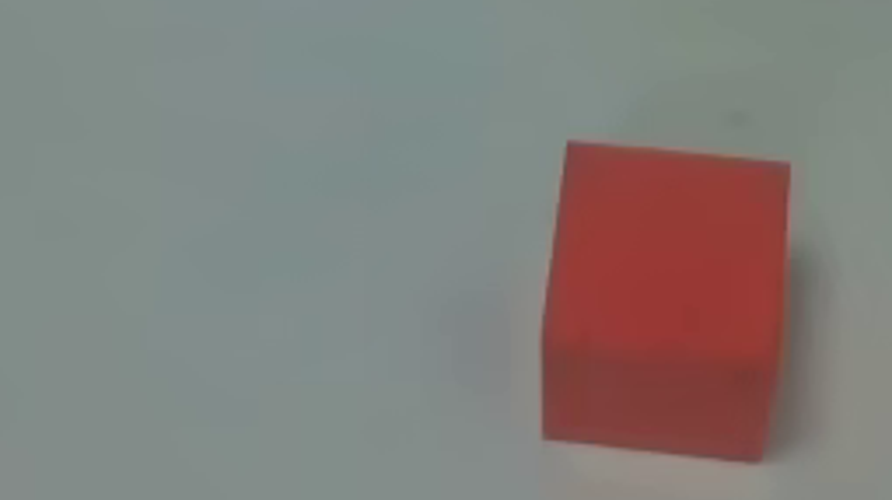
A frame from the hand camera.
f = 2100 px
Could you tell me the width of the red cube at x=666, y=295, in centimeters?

~3.7 cm

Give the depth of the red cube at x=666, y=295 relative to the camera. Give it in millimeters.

~332 mm

